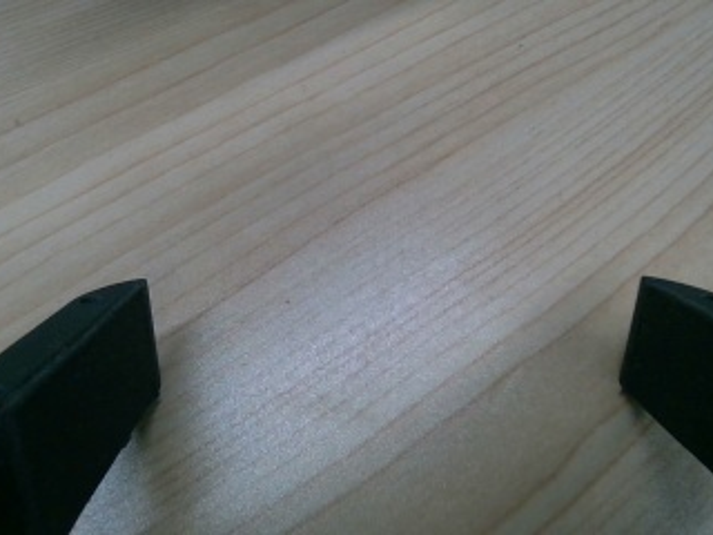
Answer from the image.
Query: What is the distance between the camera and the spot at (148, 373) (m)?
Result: 0.079
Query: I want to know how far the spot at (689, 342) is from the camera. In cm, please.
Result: 7.0
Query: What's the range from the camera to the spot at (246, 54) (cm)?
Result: 12.7
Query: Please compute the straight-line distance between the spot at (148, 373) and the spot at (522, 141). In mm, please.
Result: 95
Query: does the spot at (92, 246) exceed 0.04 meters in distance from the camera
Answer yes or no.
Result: yes
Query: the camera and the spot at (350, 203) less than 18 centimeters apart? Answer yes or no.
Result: yes
